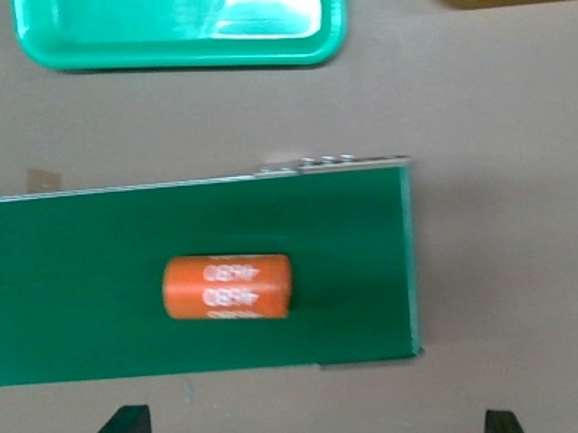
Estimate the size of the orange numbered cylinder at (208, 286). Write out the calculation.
Physical span ≈ 8.8 cm
Edge pixels: (163, 286), (290, 286)
Span in pixels = 290 − 163 = 127 px
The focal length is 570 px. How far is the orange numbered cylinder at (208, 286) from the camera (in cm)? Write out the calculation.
Depth = focal length × physical span / span in pixels = 570 × 8.8 / 127 = 39.5 cm
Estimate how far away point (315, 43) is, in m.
0.441
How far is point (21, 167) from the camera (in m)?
0.479
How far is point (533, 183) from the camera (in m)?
0.477
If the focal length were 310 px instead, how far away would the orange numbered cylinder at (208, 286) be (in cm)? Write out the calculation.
Depth = focal length × physical span / span in pixels = 310 × 8.8 / 127 = 21.5 cm
